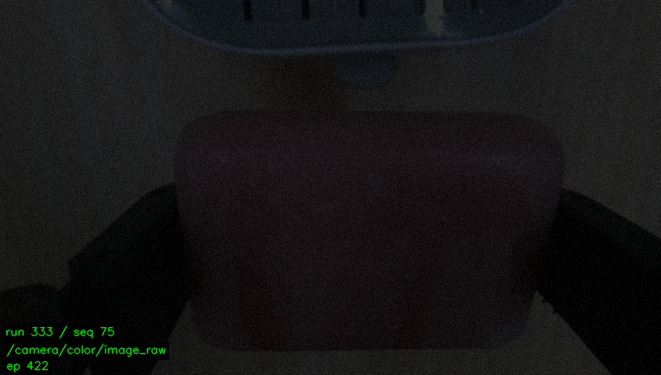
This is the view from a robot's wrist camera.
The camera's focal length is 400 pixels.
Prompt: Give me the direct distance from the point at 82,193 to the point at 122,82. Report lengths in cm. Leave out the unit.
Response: 5.1

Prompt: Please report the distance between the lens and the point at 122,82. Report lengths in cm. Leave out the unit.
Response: 15.3

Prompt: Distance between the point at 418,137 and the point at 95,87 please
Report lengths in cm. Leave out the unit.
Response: 13.8

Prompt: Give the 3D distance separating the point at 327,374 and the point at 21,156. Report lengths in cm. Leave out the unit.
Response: 17.3

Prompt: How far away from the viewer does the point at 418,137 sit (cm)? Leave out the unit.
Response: 7.0

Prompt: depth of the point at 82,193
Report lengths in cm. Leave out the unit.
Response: 16.6

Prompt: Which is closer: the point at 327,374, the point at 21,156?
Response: point at 21,156

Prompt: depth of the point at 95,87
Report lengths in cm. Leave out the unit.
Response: 15.3

